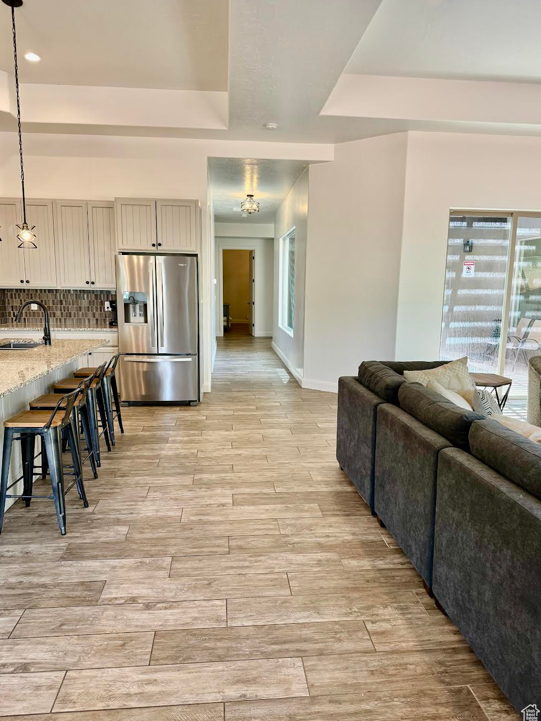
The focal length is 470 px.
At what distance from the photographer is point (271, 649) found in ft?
6.19

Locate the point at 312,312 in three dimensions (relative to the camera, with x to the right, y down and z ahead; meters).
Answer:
(0.57, -0.63, 6.31)

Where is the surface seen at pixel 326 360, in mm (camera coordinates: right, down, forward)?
(756, 1, 6344)

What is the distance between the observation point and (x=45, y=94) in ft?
16.6

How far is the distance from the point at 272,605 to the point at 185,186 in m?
5.02

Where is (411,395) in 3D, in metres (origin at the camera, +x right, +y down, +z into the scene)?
(0.78, 0.20, 2.62)

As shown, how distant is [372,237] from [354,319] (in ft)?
3.37

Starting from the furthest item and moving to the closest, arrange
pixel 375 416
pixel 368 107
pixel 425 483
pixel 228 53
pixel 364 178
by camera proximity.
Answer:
1. pixel 364 178
2. pixel 368 107
3. pixel 228 53
4. pixel 375 416
5. pixel 425 483

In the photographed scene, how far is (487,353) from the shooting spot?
581 cm

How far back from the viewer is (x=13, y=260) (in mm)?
5625

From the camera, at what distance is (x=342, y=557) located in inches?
100

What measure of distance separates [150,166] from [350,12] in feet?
11.1

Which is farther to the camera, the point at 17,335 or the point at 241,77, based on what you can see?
the point at 17,335

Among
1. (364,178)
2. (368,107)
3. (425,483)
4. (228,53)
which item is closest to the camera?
(425,483)

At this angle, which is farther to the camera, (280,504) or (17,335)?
(17,335)

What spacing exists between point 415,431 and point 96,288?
4.64m

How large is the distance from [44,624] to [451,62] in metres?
5.31

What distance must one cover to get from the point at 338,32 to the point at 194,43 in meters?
1.40

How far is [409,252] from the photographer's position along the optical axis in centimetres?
548

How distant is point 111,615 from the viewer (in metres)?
2.07

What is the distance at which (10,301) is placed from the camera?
19.7ft

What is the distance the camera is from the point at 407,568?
2460 millimetres
